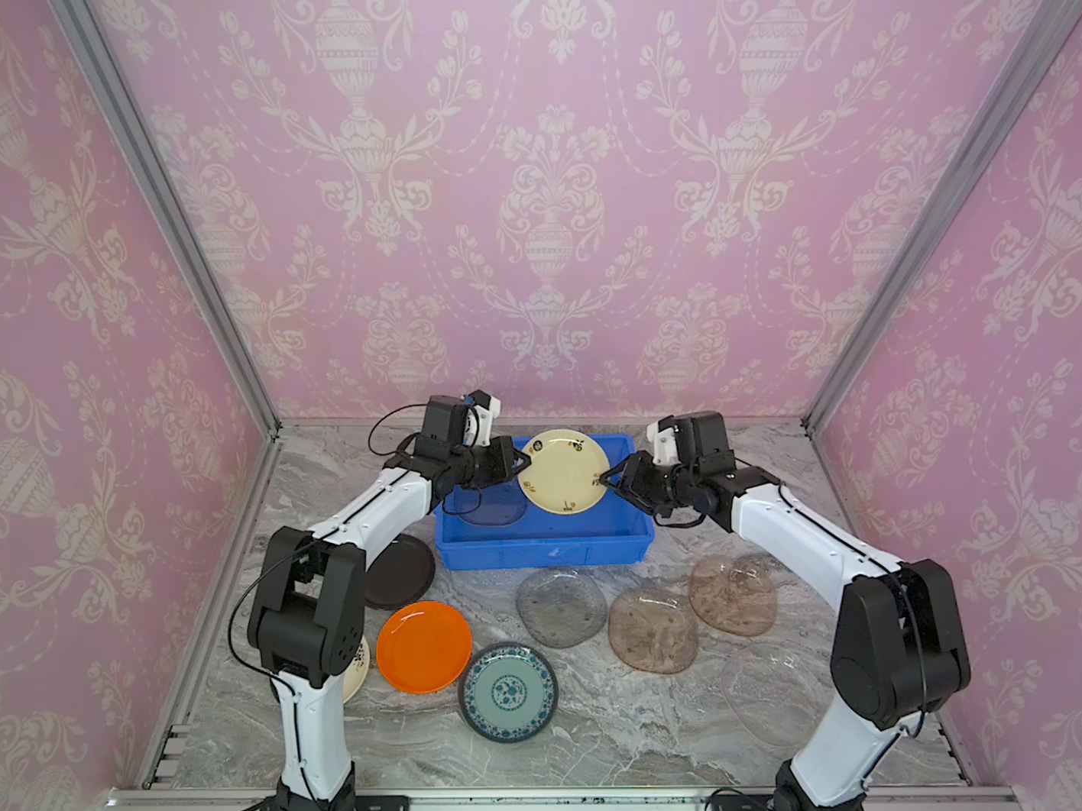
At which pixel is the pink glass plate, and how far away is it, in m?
(729, 596), 0.976 m
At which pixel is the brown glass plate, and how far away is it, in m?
(653, 629), 0.936 m
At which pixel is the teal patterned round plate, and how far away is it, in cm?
(509, 693), 86.6 cm
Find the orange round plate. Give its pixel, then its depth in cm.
(432, 651), 89.6 cm
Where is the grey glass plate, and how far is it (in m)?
(562, 607), 0.961 m
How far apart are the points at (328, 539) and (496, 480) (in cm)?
34.4
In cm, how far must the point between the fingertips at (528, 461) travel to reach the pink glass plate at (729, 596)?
41.7
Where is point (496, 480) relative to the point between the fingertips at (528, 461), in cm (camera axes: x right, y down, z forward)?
-5.1, 3.1, -9.0
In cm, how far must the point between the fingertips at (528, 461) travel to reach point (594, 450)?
11.1
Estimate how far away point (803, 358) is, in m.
1.147
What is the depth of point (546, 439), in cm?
95.0
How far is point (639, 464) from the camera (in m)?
0.816
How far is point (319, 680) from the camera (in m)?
0.541
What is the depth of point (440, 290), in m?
1.025
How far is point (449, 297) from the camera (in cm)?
103.6
